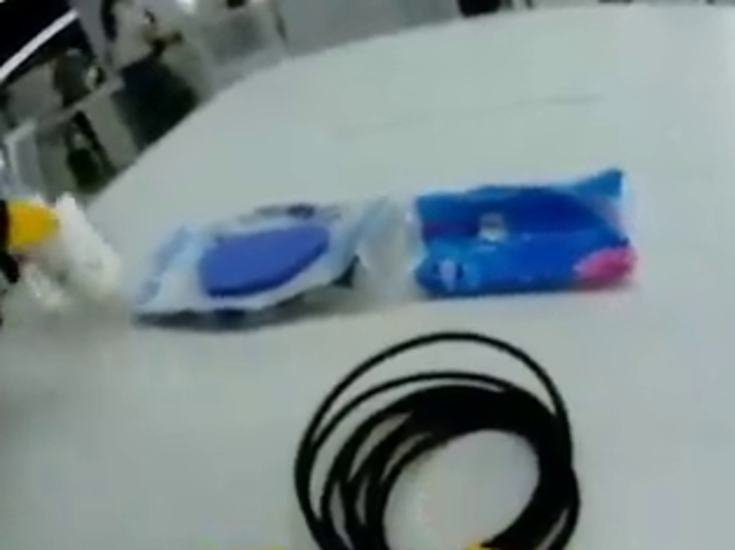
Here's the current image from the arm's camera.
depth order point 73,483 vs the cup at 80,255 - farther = The cup at 80,255
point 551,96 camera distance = 475 millimetres
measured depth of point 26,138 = 1222 millimetres
